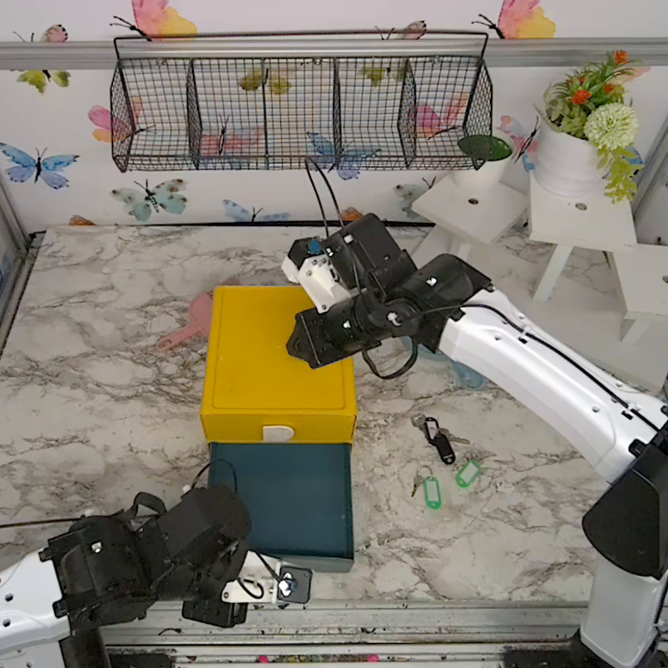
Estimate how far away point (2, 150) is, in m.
1.112
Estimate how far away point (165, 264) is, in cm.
119.6
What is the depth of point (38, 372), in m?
1.045
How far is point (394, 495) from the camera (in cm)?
91.1
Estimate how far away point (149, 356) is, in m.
1.063
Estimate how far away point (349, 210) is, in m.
1.277
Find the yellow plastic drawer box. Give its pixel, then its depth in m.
(262, 391), 0.763 m
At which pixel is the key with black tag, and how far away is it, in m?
(443, 442), 0.959 m
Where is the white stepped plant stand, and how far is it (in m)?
(561, 224), 0.940 m
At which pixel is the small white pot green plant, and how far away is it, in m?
(483, 155), 1.036 m
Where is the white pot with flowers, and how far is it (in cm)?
(587, 144), 86.6 cm
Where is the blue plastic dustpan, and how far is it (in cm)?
(473, 383), 100.7 cm
